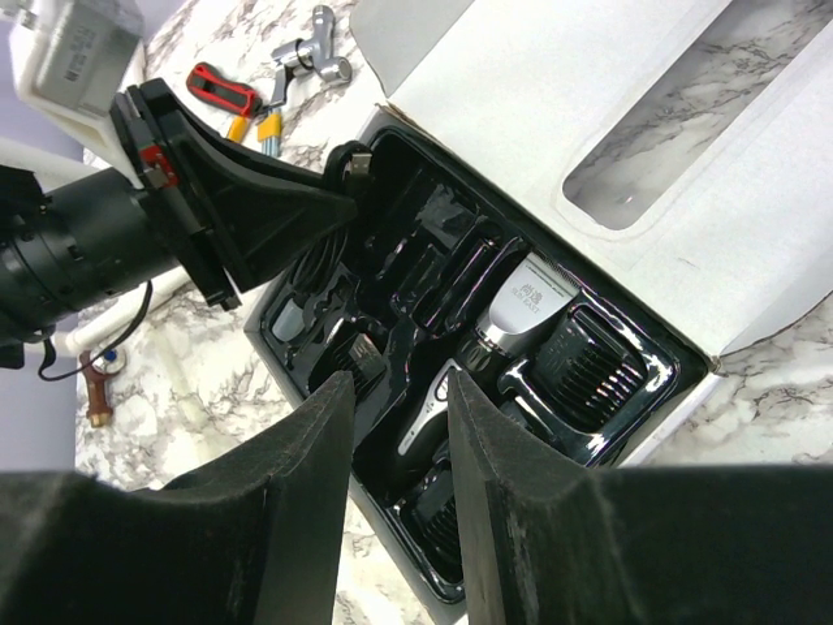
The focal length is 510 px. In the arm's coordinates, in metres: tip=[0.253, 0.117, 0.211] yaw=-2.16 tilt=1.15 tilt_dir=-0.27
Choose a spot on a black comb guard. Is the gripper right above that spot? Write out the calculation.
Black comb guard: pixel (594, 371)
Spot straight below the gripper: (570, 391)
Gap right in the image ≈ 0.013 m
Gap up in the image ≈ 0.010 m
Image right, in the arm's axes = (cos(yaw), sin(yaw)) = (cos(-2.16), sin(-2.16)) = (-0.556, -0.831)
Image up, in the arm's axes = (-sin(yaw), cos(yaw)) = (0.831, -0.556)
Move = gap right × image right + gap up × image up = 0.013 × (-0.556, -0.831) + 0.010 × (0.831, -0.556) = (0.001, -0.016) m
New position = tip + move = (0.253, 0.117) + (0.001, -0.016) = (0.254, 0.101) m
Length of the move = √(0.001² + (-0.016)²) = 0.016 m
Lined up (within 0.02 m)? 0.016 < 0.02, so yes
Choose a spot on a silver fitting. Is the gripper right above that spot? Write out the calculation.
Silver fitting: pixel (310, 50)
Spot straight below the gripper: (570, 391)
Gap right in the image ≈ -0.227 m
Gap up in the image ≈ 0.314 m
Image right, in the arm's axes = (cos(yaw), sin(yaw)) = (cos(-2.16), sin(-2.16)) = (-0.556, -0.831)
Image up, in the arm's axes = (-sin(yaw), cos(yaw)) = (0.831, -0.556)
Move = gap right × image right + gap up × image up = -0.227 × (-0.556, -0.831) + 0.314 × (0.831, -0.556) = (0.387, 0.014) m
New position = tip + move = (0.253, 0.117) + (0.387, 0.014) = (0.640, 0.131) m
Length of the move = √(0.387² + 0.014²) = 0.387 m
Lined up (within 0.02 m)? 0.387 ≥ 0.02, so no
